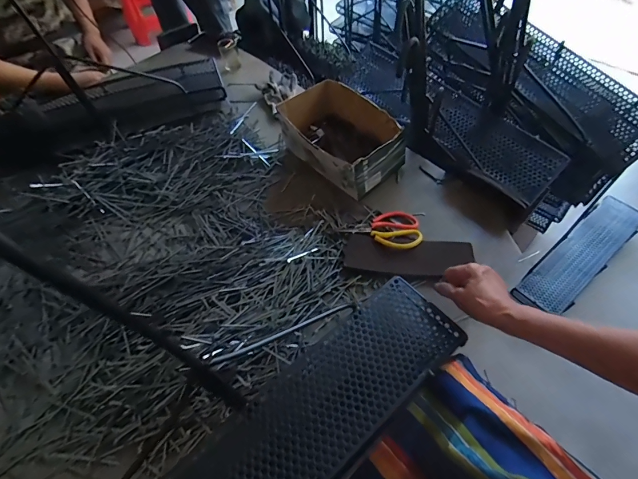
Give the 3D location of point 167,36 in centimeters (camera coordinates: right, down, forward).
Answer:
(-54.5, -73.5, 126.9)

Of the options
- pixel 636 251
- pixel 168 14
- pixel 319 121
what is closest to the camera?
pixel 319 121

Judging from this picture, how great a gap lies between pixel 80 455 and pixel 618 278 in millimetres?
2053

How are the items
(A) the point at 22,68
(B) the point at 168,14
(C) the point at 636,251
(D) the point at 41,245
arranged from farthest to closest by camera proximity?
(B) the point at 168,14 > (C) the point at 636,251 > (A) the point at 22,68 > (D) the point at 41,245

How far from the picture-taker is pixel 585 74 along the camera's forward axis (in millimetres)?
772

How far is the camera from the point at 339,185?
801 mm

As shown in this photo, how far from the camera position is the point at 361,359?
50.7 centimetres

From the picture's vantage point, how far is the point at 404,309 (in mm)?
550

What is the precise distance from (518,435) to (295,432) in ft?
1.078

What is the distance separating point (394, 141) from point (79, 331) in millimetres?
717

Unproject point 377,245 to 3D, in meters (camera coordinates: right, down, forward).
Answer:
(0.121, 0.013, 0.696)

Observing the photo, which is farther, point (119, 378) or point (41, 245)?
point (41, 245)

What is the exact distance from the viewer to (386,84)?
92.8 centimetres

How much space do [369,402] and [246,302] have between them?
283 mm

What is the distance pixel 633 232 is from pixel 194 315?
1.551 m

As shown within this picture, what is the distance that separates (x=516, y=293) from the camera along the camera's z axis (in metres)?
1.124

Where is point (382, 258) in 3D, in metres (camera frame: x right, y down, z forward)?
(0.129, 0.039, 0.683)

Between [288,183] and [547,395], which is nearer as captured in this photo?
[288,183]

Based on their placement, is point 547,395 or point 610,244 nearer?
point 547,395

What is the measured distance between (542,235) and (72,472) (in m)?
1.441

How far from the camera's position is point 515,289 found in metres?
1.123

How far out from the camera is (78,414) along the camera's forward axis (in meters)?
0.580

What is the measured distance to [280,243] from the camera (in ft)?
2.327
